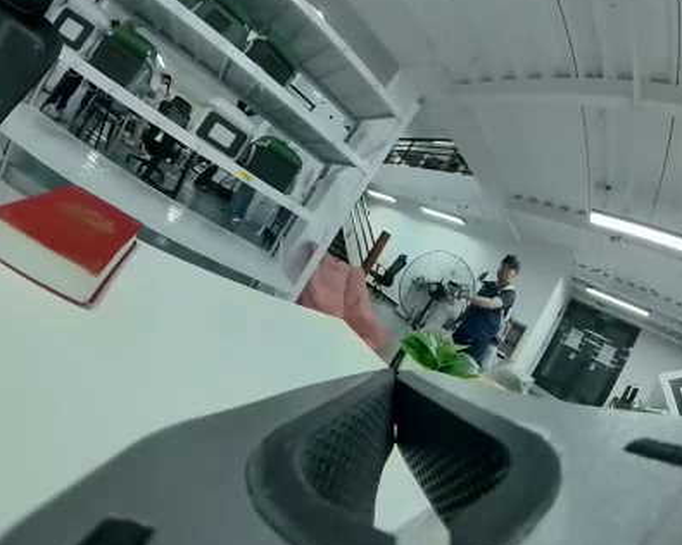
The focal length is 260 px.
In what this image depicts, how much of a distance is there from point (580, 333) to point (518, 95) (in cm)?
587.8

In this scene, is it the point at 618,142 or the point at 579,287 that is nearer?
the point at 618,142

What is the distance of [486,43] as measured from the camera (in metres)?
1.324

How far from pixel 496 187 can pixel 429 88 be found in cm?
175.0

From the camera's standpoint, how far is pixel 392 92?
183.6cm

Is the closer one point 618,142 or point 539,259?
point 618,142

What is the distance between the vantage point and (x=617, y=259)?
2537 mm

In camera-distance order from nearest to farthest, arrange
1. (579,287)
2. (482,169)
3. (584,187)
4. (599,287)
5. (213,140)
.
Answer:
(213,140)
(584,187)
(482,169)
(599,287)
(579,287)

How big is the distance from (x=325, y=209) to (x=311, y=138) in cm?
51.8

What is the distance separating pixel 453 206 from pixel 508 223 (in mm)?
1359

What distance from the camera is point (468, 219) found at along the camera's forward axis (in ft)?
15.018

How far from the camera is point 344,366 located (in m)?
0.566

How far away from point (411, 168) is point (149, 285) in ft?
16.176

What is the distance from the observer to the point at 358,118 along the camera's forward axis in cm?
176.3

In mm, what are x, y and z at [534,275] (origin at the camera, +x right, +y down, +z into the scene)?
(3163, 108, 3575)

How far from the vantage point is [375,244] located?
4.643m

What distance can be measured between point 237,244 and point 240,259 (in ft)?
0.802

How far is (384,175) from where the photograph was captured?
5.427m

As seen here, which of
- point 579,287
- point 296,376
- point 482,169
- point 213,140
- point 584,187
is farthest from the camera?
point 579,287

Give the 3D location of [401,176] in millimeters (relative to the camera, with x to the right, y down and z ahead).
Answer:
(1219, -1991, 5041)

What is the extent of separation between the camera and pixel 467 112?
2.155 m

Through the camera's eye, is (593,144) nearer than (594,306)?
Yes

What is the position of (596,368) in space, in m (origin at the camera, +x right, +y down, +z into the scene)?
(5.525, 2.363, 4.006)
